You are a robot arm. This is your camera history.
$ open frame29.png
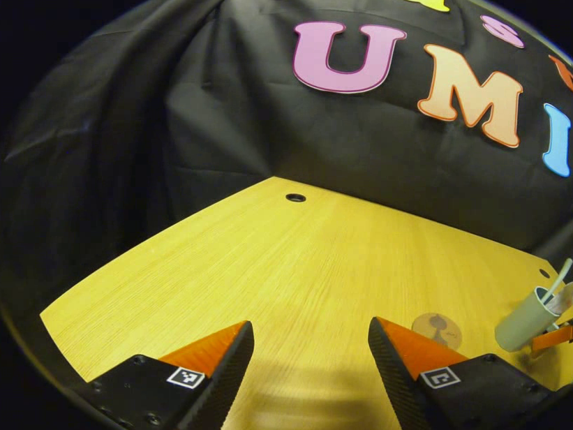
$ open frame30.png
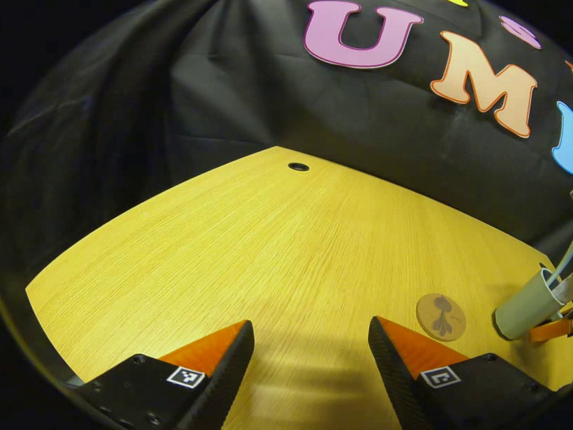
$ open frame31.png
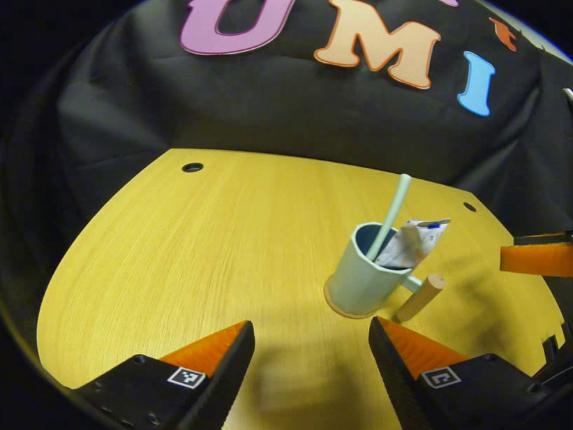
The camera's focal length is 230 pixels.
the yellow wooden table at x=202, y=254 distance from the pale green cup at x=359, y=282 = 8.3 in.
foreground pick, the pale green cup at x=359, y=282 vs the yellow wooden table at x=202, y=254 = The pale green cup.
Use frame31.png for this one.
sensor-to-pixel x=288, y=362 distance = 7.1 in.
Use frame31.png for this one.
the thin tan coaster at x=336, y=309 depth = 9.4 in.
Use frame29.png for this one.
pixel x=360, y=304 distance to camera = 9.8 in.
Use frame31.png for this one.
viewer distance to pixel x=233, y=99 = 20.2 in.
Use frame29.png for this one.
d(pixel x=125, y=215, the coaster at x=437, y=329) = 31.2 in.
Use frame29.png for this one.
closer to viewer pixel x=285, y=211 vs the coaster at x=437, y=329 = The coaster at x=437, y=329.
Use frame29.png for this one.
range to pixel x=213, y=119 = 23.6 in.
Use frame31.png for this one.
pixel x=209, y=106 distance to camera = 20.5 in.
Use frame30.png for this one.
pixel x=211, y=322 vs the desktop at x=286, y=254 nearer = Pixel x=211, y=322.
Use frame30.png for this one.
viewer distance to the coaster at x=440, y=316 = 7.6 in.
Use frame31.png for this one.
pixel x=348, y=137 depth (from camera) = 23.4 in.
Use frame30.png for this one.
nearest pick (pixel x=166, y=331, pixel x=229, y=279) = Pixel x=166, y=331.
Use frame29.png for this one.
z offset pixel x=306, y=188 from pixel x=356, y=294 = 14.9 in.
